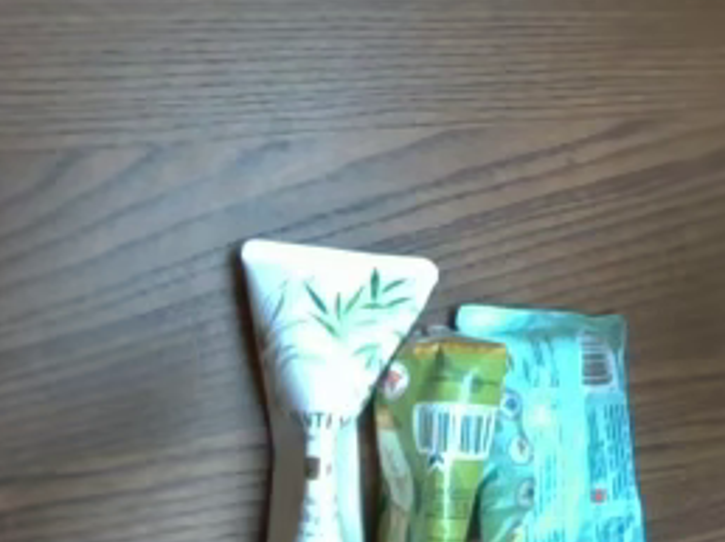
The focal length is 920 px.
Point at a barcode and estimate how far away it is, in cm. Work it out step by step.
Pixel: (456, 428)
Edge pixels: (416, 428), (494, 433)
Apparent size = sqrt((494 - 416)^2 + (433 - 428)^2) = 78 px
True size: about 3.0 cm
Distance = focal length * true size / apparent size = 920 * 3.0 / 78 = 35.4 cm
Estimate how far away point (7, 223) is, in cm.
35.1
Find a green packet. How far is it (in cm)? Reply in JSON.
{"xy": [563, 526], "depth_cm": 37.1}
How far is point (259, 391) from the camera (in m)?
0.376
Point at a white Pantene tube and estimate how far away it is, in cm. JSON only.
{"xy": [338, 301], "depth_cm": 36.5}
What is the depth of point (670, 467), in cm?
44.1
